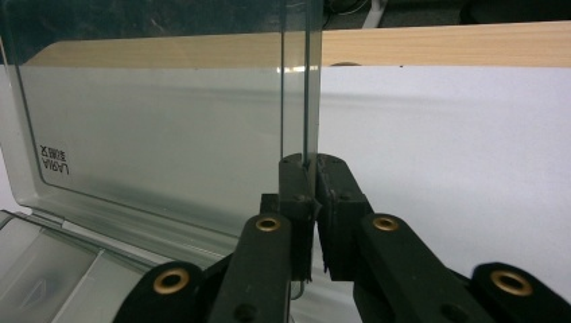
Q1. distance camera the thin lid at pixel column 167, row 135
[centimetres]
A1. 14 centimetres.

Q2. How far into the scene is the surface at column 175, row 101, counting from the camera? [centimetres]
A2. 14 centimetres.

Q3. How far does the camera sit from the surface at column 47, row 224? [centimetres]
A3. 15 centimetres.

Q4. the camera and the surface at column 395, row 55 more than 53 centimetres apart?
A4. No.

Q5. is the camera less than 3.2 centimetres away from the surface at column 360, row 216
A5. No.

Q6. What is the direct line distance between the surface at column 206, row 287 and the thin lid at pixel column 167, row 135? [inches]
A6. 4 inches.

